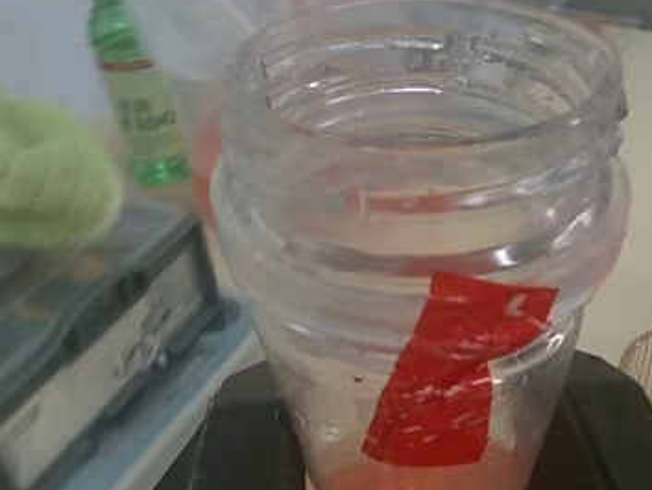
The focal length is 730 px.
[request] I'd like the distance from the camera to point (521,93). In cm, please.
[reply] Approximately 7.7 centimeters
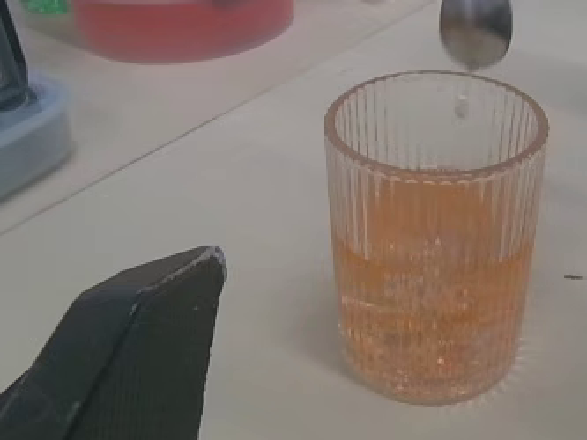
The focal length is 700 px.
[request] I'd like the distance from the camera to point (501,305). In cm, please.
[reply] Approximately 21.0 centimeters
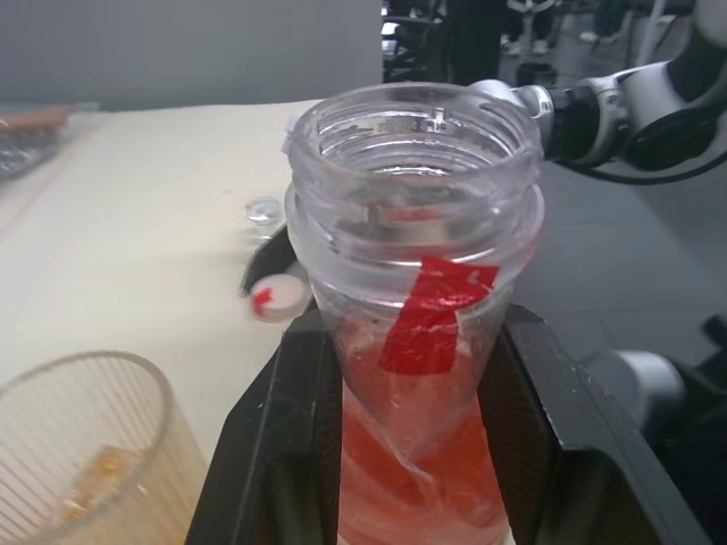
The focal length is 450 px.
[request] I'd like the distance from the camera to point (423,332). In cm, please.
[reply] Approximately 6.4 centimeters
